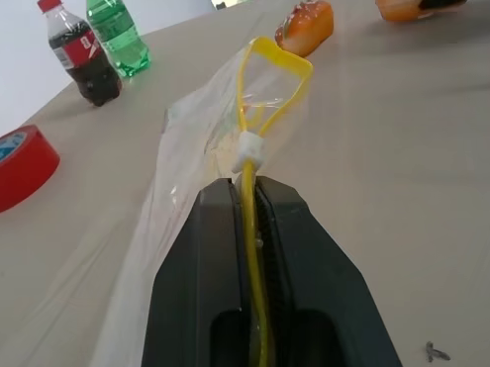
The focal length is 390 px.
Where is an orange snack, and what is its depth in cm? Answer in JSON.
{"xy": [308, 26], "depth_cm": 38.1}
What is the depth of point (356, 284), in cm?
6.3
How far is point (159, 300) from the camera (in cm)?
6.3
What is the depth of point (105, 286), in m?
0.248
